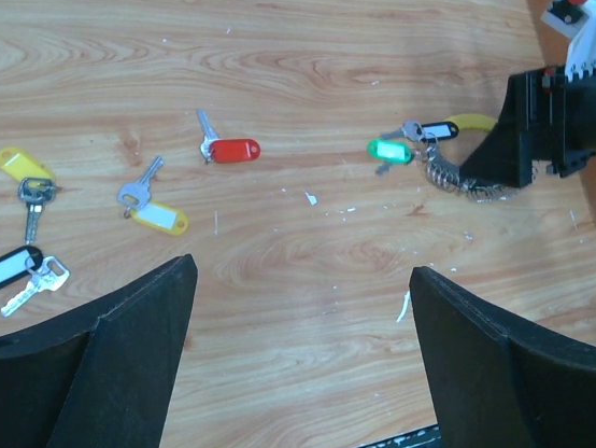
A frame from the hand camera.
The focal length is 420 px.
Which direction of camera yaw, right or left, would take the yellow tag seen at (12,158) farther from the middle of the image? right
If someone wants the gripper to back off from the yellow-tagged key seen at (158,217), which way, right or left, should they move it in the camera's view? right
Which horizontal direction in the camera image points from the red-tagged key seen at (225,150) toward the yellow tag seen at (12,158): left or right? left
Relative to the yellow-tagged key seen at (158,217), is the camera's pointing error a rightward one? yes
